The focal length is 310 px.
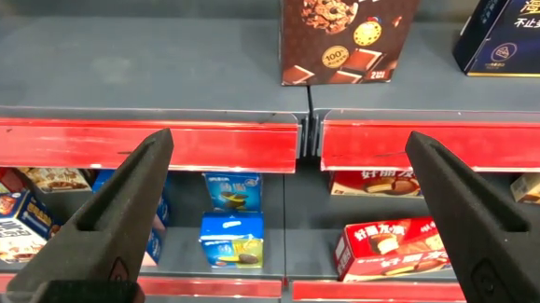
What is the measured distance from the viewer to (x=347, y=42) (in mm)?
231

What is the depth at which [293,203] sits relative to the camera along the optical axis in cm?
66.5

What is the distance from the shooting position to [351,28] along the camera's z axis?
224 millimetres

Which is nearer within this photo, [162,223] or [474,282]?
[474,282]

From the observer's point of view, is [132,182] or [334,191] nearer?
[132,182]

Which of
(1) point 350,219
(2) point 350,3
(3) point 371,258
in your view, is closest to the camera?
(2) point 350,3

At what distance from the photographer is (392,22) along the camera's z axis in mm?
222

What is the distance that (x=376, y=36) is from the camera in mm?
229

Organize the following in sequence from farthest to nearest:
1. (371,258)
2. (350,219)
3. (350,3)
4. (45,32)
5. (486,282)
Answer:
1. (350,219)
2. (371,258)
3. (45,32)
4. (350,3)
5. (486,282)

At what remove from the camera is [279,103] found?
245 mm

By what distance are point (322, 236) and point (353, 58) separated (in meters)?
0.460

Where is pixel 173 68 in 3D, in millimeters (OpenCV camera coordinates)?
(-87, -75, 272)

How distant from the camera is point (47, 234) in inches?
21.13

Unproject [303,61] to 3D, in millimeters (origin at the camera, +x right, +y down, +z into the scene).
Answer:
(27, -72, 241)

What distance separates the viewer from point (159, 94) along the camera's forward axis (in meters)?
0.251

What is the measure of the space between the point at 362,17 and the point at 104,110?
0.210 m

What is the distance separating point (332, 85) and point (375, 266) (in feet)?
1.270

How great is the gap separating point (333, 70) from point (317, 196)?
46.1 cm

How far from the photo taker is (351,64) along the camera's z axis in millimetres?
246

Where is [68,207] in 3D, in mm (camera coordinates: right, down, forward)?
(-438, 122, 651)

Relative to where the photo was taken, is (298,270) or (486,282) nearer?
(486,282)

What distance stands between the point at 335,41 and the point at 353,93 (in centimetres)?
4.6

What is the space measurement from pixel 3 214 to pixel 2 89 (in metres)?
0.335
